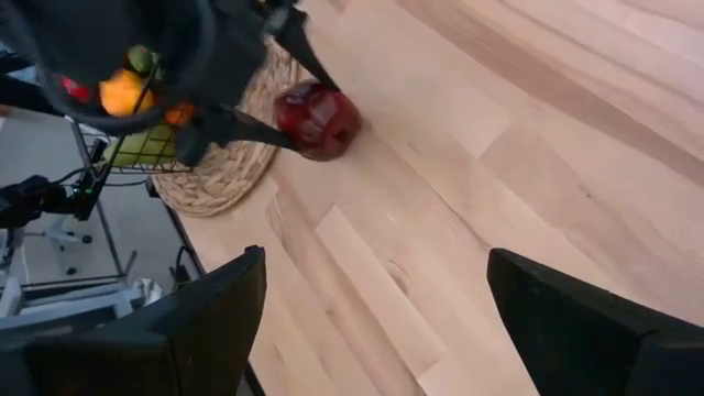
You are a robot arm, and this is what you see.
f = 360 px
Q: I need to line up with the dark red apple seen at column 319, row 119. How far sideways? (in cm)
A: left: 3.7 cm
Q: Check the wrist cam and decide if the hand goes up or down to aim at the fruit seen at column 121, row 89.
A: up
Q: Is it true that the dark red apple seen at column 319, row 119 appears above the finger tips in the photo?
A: yes
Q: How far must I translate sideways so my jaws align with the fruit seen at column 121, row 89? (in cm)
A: left: 28.1 cm
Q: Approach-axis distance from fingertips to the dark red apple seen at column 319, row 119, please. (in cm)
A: 23.1 cm
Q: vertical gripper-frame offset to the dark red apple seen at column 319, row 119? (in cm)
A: up: 1.2 cm
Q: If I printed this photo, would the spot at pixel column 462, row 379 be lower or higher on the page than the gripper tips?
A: lower
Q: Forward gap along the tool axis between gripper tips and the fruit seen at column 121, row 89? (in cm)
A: 34.3 cm
